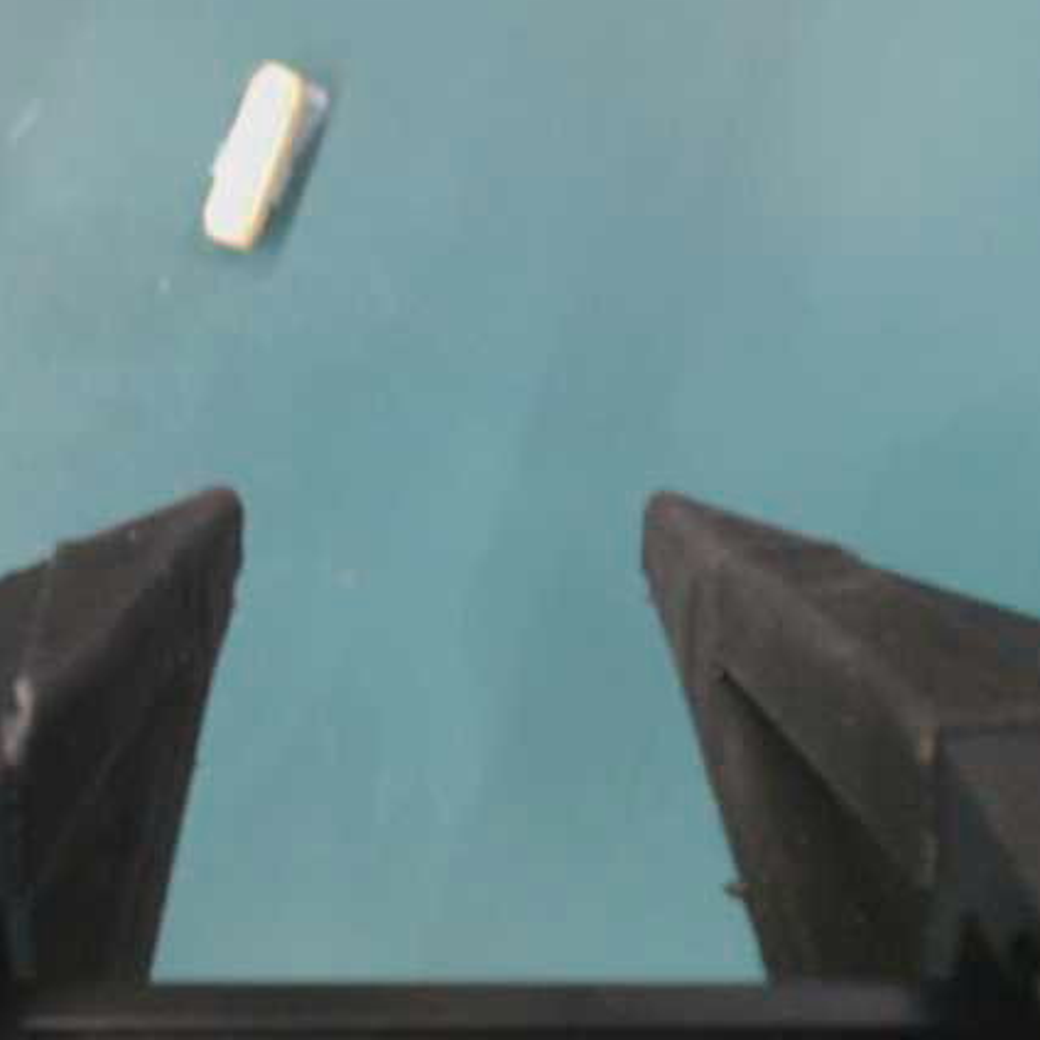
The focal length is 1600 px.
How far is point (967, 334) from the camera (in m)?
0.217
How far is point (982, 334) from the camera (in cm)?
21.7
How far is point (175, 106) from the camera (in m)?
0.211
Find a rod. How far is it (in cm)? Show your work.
Location: (253, 155)
Opposite edges: (228, 251), (301, 69)
Size in the image = sqrt((301 - 228)**2 + (251 - 69)**2) = 196 px
Real size ~ 2.5 cm
Distance from the camera = focal length * real size / size in the image = 1600 * 2.5 / 196 = 20.4 cm
